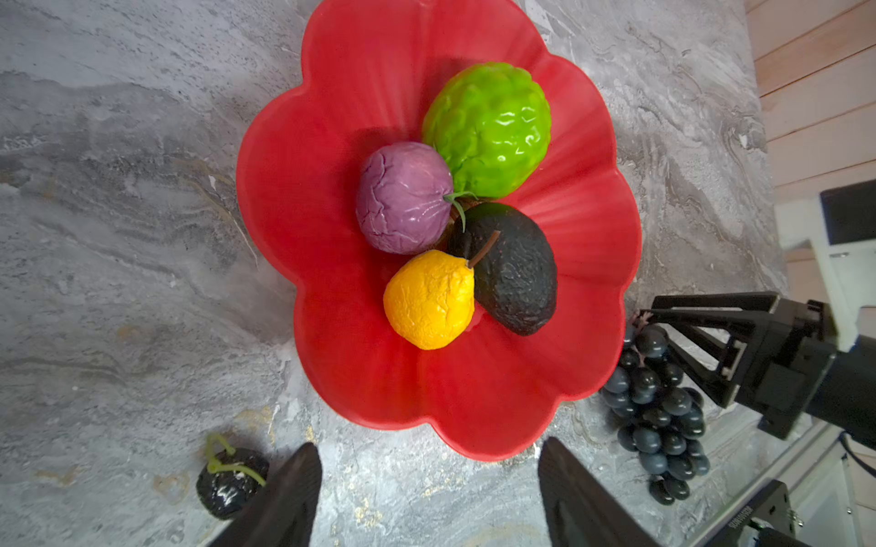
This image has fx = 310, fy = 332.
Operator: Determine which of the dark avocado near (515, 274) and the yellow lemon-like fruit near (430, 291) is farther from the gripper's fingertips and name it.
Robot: The dark avocado
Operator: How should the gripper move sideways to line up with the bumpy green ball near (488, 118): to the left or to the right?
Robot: Right
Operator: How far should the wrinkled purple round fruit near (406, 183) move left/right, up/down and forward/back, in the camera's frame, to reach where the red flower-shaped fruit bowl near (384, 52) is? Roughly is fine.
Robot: Left: 1 inch / up: 3 inches / forward: 1 inch
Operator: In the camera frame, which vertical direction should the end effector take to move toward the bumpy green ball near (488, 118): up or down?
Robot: Up
